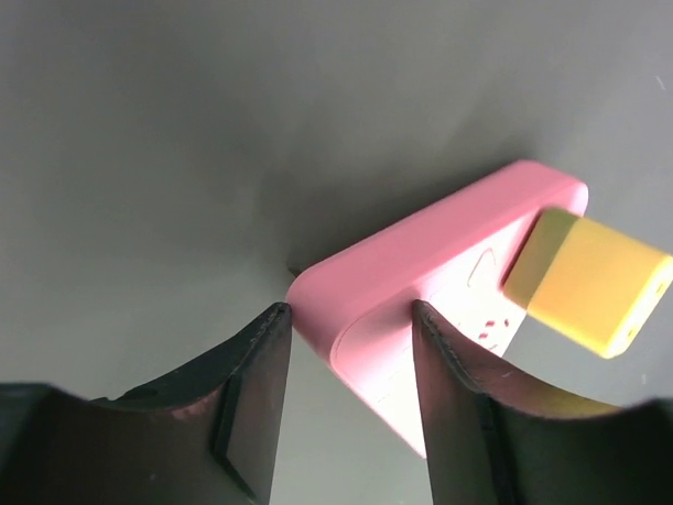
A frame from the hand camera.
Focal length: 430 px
1. Please tell me whether pixel (631,388) or pixel (252,41) is farther from the camera.
pixel (631,388)
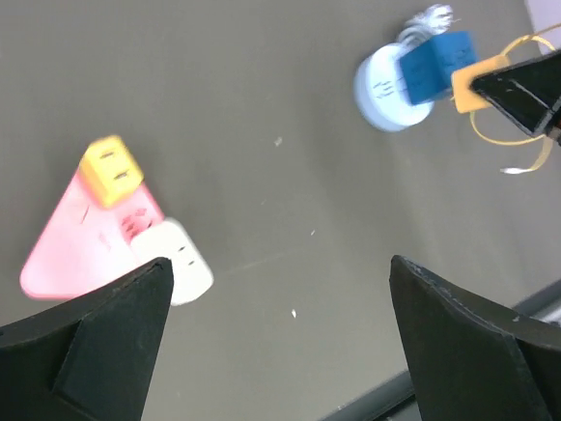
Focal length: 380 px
2. Please tell me whether pixel (550,105) or pixel (354,375) is farther from the camera.
pixel (354,375)
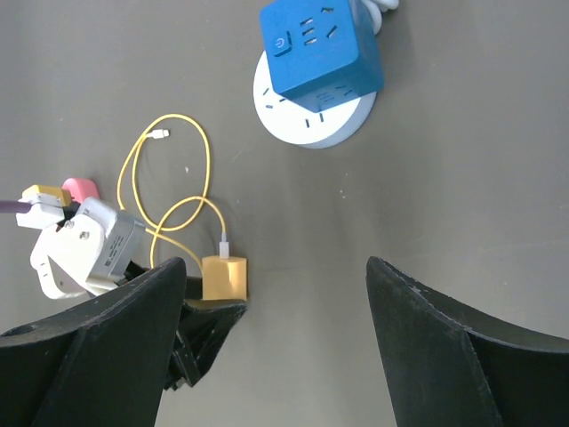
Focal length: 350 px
3. Please tell me whether pixel (124,385) or pixel (323,216) is farther from the camera.
pixel (323,216)
